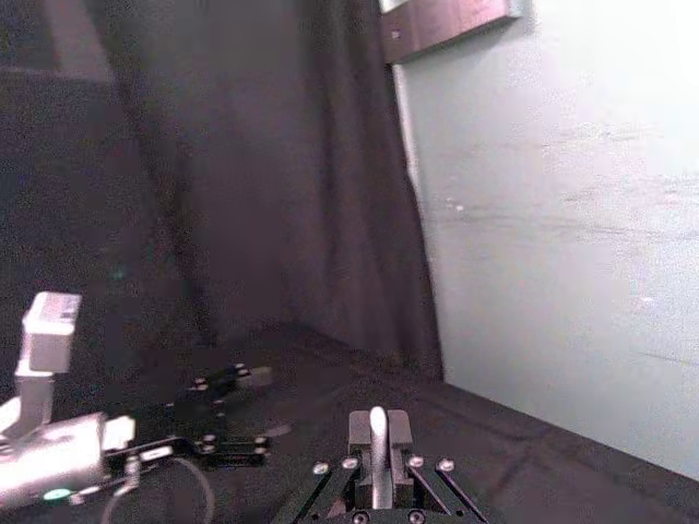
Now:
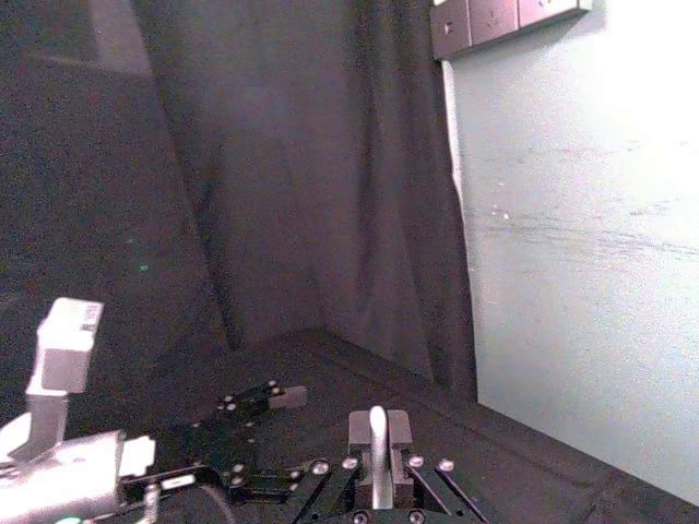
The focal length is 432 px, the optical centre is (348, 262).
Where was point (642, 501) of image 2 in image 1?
[563, 446]
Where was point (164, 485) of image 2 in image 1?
[143, 456]
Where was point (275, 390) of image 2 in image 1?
[243, 371]
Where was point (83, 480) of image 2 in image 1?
[70, 454]
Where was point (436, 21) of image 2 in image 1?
[384, 28]
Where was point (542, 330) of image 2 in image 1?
[497, 311]
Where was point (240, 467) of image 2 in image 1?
[212, 437]
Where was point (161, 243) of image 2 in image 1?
[132, 247]
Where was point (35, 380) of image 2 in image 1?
[23, 363]
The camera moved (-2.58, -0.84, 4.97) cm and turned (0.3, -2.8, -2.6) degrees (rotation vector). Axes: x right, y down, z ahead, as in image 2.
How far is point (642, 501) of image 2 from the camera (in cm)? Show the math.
Same point in image 1: (563, 446)
Lens distortion: small
With the camera's turn undone = (563, 446) rotated by (-0.3, 2.8, 2.6) degrees = (582, 464)
Disparity in x = 582 − 642 = -60 px
Pixels from centre = 582 − 348 = 234 px
Depth = (focal length × move right − pixels from centre × move ahead) / disparity = (432 × (-2.58) − 234 × 4.97) / (-60) = (-1114.56 − 1162.98) / (-60) = -2277.54 / (-60) = 38.0 cm
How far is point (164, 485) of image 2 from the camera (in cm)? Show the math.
Same point in image 1: (143, 456)
Lens distortion: small
With the camera's turn undone = (143, 456) rotated by (-0.3, 2.8, 2.6) degrees = (159, 446)
Disparity in y = 446 − 485 = -39 px
Pixels from centre = 446 − 262 = 184 px
Depth = (focal length × move down − pixels from centre × move ahead) / disparity = (432 × (-0.84) − 184 × 4.97) / (-39) = (-362.88 − 914.48) / (-39) = -1277.36 / (-39) = 32.8 cm
